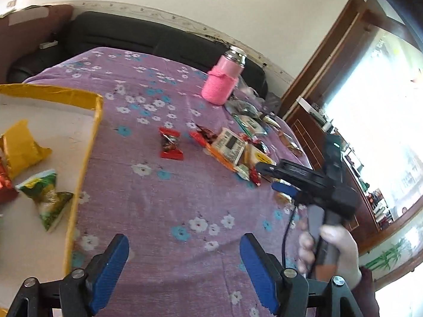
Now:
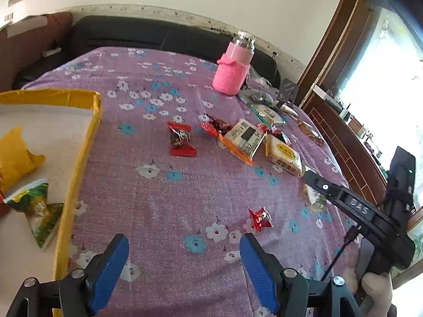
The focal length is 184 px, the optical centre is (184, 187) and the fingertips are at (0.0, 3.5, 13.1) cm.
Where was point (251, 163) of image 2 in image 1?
[233, 170]
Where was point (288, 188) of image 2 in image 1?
[264, 192]
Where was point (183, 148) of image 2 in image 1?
[172, 151]
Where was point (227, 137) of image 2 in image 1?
[213, 146]
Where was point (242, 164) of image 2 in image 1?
[224, 169]
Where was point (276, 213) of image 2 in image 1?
[251, 213]
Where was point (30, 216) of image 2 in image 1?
[40, 202]
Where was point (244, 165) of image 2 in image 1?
[225, 170]
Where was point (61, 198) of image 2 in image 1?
[66, 187]
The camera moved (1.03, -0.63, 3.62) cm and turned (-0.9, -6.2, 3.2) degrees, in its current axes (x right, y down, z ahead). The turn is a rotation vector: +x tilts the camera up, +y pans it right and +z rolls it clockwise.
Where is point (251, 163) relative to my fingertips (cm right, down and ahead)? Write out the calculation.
Match in image 1: (233, 170)
Lens distortion: small
Corrected for the turn = (233, 170) rotated by (0.9, 6.2, -3.2) degrees = (254, 163)
Disparity in x = 254 − 251 = 3 px, too small to triangulate
Depth by eye ≈ 27.1 cm
Right of the camera ≈ 10.4 cm
Down from the camera ≈ -3.6 cm
Offset = (right, down, depth) − fingertips = (10.4, -3.6, 27.1) − (0.0, 3.5, 13.1) = (10.4, -7.1, 14.0) cm
Between the fingers? no
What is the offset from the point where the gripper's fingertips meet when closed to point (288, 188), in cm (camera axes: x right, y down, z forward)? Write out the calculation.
Match in image 1: (264, 192)
Lens distortion: too large to triangulate
Depth by eye ≈ 28.4 cm
Right of the camera ≈ 18.3 cm
Down from the camera ≈ 0.2 cm
Offset = (right, down, depth) − fingertips = (18.3, 0.2, 28.4) − (0.0, 3.5, 13.1) = (18.3, -3.3, 15.3) cm
Between the fingers? no
